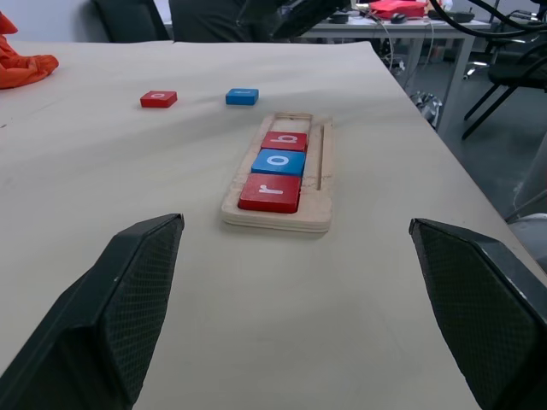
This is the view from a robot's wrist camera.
More than 40 centimetres between the camera and the point at (242, 128)?
No

More than 40 centimetres between the camera and the point at (281, 220)?
No

More than 17 centimetres between the camera and the point at (168, 234)?
No

More than 58 centimetres between the camera and the point at (204, 27)?
Yes

More than 20 centimetres between the camera and the point at (291, 371)?
No

More than 20 centimetres between the camera and the point at (277, 256)?
No

